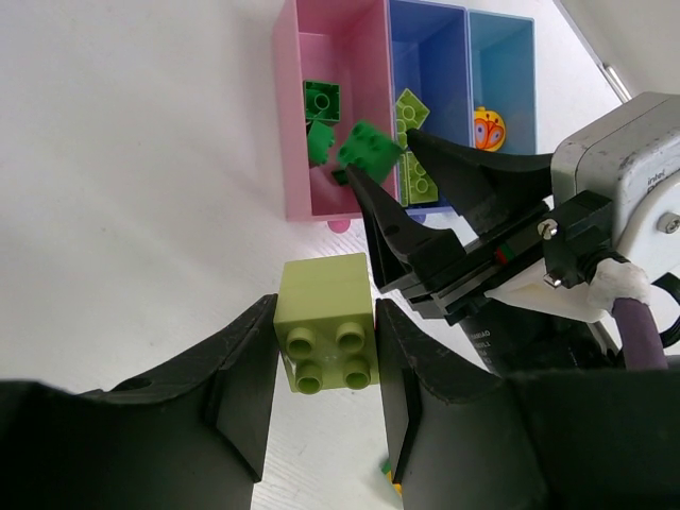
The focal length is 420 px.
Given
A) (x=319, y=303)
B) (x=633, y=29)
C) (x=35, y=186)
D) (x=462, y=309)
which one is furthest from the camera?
(x=633, y=29)

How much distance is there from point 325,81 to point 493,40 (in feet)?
0.602

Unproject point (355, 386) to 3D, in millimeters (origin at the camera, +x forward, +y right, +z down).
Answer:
(135, 4, 41)

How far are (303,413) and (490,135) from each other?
31.9 cm

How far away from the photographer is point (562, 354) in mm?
181

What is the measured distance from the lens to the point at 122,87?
31.4 centimetres

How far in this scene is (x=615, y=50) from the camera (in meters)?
0.513

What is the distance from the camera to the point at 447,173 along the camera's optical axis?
0.791ft

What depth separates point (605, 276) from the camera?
0.127 metres

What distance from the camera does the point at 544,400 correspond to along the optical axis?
0.033 m

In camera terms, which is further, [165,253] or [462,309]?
[165,253]

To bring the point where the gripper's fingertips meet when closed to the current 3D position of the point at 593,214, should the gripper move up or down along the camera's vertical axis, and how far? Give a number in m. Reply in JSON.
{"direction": "up", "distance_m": 0.032}

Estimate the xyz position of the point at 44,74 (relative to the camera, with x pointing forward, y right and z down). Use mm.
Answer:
(295, -214, -133)

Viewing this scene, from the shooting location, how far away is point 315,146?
0.337 metres

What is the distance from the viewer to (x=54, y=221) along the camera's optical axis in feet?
0.994

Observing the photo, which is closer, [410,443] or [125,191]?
[410,443]

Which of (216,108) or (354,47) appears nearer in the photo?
(216,108)

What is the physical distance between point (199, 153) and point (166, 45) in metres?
0.086

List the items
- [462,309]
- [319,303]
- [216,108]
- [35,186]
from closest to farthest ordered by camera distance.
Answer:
[319,303]
[462,309]
[35,186]
[216,108]

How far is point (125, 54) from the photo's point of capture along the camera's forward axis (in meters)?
0.313

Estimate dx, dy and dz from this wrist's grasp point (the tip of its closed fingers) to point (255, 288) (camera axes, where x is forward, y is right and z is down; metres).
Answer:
(0.212, -0.070, 0.008)

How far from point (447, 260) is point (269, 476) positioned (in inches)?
12.16

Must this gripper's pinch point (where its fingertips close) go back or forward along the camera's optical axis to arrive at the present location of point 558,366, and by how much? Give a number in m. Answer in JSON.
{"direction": "forward", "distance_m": 0.030}

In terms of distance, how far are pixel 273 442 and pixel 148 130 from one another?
287 mm

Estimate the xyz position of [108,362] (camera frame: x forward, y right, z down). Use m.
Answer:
(0.323, -0.183, 0.080)

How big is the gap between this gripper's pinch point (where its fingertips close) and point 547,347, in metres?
0.105

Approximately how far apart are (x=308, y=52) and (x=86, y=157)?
200 millimetres
